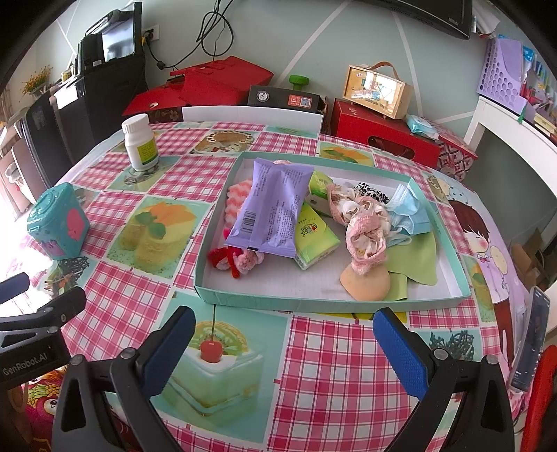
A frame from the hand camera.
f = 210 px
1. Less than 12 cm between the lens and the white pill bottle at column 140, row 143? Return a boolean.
False
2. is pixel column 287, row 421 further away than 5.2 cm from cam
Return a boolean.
True
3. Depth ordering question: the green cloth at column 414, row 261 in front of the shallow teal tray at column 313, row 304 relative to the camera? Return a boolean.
False
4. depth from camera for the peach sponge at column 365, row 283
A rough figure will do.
19 cm.
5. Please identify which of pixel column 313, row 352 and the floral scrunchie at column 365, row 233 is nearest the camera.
Pixel column 313, row 352.
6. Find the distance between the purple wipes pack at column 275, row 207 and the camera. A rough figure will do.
20 cm.
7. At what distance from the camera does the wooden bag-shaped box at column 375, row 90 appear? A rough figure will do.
48 cm.
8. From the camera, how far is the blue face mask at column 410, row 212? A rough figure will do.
22 cm.
